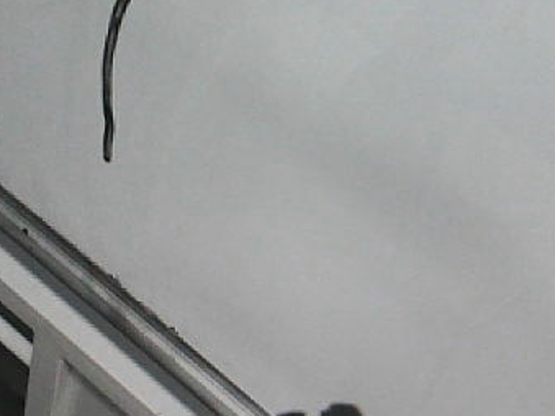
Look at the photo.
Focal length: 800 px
So how far away from us is point (136, 282) in this picture (inches)? 13.0 in
What's the z-distance of point (406, 348) from the camera (inches)? 10.0 in
What is the distance between the camera and point (423, 411) (inches)? 10.4 in
Measure point (423, 411) to point (370, 28), straight line. (in inches) 5.1 in
how much behind point (388, 128) is point (179, 303)
(in inches) 3.8 in
Is the separation between point (179, 89) and the camera under 20 in? Yes
For this image, determine the depth of point (370, 28). (in inches) 8.4 in
Please estimate how far point (136, 282) lies from point (179, 303). (in inches) 0.9 in
